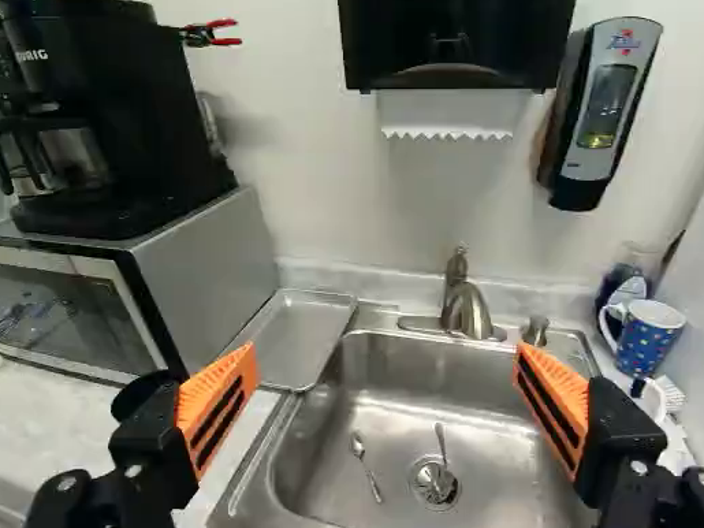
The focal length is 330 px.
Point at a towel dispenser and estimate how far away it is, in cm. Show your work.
Position in the image: (444, 10)
Edge pixels: (339, 12), (570, 12)
Apparent size = 570 - 339 = 231 px
Real size ≈ 28.7 cm
Depth = focal length × real size / apparent size = 330 × 28.7 / 231 = 41.0 cm
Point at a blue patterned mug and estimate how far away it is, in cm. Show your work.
Position in the image: (654, 324)
Edge pixels: (615, 360), (654, 301)
Apparent size = √((654 - 615)² + (360 - 301)²) = 71 px
Real size ≈ 13.9 cm
Depth = focal length × real size / apparent size = 330 × 13.9 / 71 = 64.6 cm
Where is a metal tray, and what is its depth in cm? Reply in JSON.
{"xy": [295, 330], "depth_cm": 81.0}
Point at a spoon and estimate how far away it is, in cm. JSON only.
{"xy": [357, 446], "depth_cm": 76.5}
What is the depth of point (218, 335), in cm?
69.2
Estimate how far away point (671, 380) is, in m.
0.602
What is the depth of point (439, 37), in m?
0.419
